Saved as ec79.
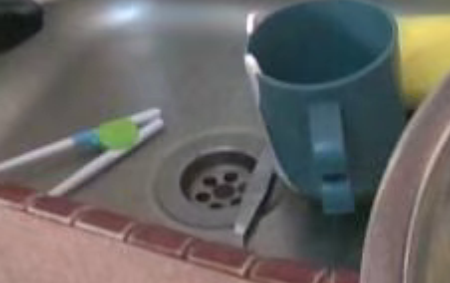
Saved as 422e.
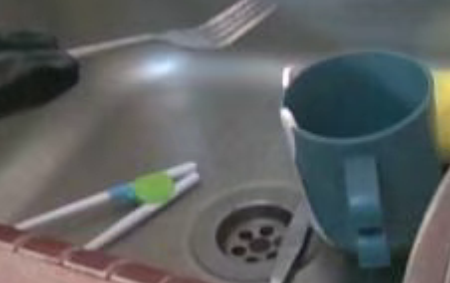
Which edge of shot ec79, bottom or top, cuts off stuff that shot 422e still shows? top
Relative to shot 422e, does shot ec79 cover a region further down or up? down
